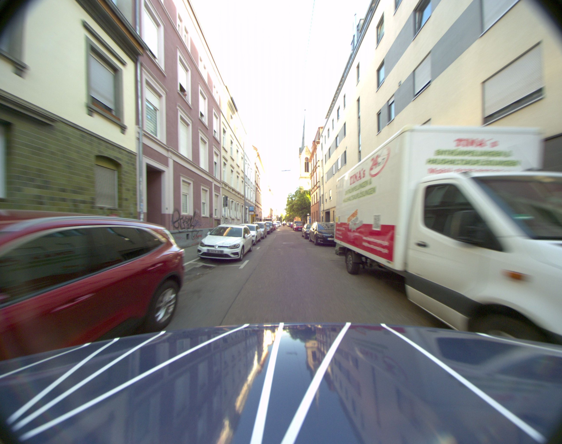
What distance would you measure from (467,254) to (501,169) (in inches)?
81.9

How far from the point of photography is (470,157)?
305cm

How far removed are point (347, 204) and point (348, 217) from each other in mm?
423

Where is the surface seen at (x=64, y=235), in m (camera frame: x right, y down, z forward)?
(-2.14, 0.11, 1.95)

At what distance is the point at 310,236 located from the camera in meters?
15.5

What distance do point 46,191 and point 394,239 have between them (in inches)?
305

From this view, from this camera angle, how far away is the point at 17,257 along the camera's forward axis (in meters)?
1.41

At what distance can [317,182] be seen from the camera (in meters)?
35.8

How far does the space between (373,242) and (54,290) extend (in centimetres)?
450

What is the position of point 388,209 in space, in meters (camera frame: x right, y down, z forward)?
(1.93, -0.27, 3.60)

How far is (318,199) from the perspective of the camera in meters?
34.7

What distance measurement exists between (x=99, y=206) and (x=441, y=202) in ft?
29.0

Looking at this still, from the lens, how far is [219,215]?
57.2 ft

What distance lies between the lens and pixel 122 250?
2.37 meters

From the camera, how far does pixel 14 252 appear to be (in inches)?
56.5

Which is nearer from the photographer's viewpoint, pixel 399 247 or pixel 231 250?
pixel 399 247

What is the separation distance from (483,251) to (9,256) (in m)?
3.87

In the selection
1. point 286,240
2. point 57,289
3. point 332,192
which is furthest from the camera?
point 332,192

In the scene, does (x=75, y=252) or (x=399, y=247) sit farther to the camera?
(x=399, y=247)

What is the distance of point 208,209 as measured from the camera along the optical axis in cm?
1467

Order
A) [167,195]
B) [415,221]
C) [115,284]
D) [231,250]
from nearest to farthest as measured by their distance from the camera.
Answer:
[115,284] < [415,221] < [231,250] < [167,195]

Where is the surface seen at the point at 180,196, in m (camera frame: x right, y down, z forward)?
(-5.53, -1.47, 10.70)

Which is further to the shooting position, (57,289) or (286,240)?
(286,240)
